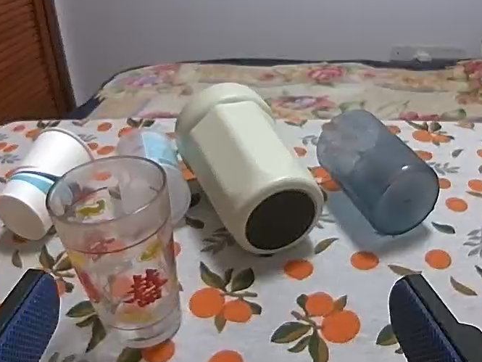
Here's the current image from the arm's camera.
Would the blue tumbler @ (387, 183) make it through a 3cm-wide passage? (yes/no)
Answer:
no
